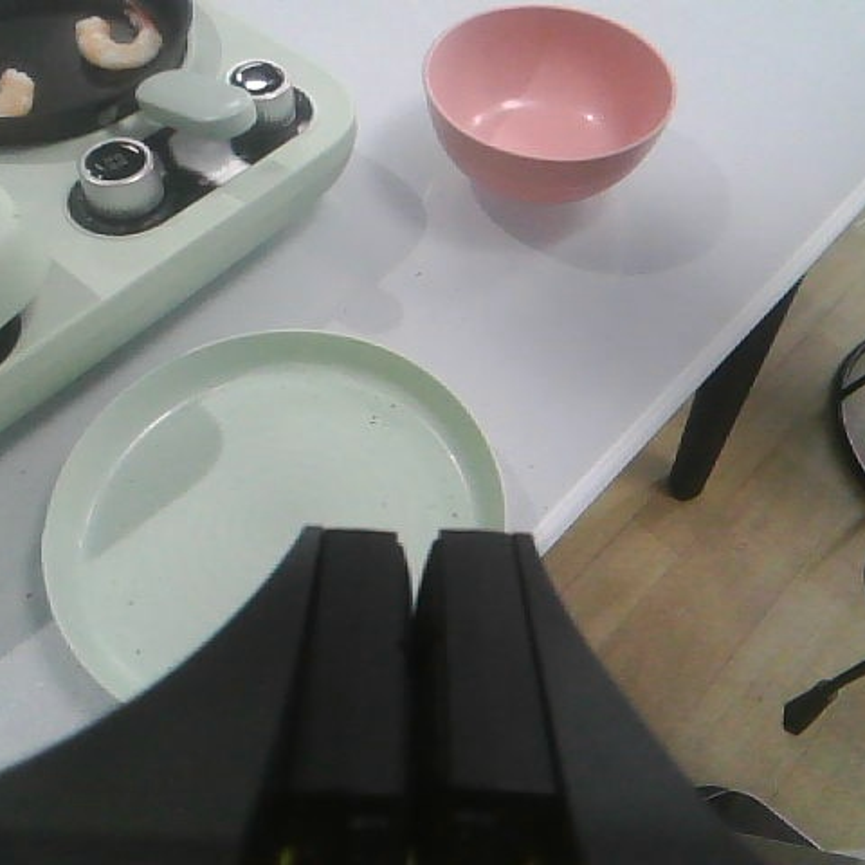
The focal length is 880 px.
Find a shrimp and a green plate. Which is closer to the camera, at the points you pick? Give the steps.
Shrimp: pixel (100, 49), depth: about 46.1 cm
Green plate: pixel (260, 437), depth: about 39.9 cm
Comparison: 39.9 < 46.1
Answer: green plate
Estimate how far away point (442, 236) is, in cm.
48.6
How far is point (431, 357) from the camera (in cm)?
43.6
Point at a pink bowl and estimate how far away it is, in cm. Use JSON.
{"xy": [548, 98], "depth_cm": 53.4}
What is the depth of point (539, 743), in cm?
7.5
